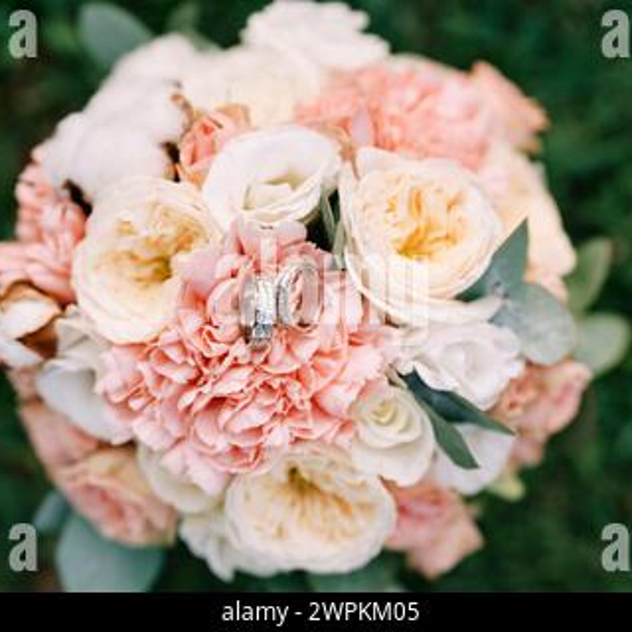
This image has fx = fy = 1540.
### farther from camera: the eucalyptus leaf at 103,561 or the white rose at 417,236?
the eucalyptus leaf

